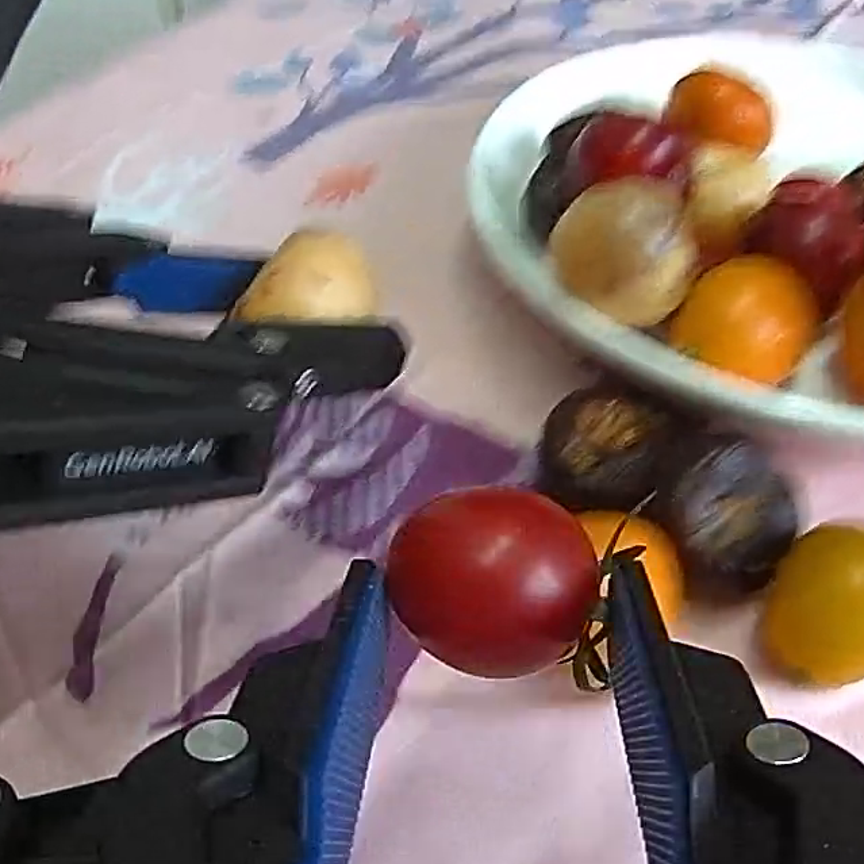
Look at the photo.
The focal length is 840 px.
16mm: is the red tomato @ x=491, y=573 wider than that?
yes

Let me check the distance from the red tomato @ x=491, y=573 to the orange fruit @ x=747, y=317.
approx 123mm

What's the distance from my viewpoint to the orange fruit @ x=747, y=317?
It's 213mm away.

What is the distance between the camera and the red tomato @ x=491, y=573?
Depth: 119mm.

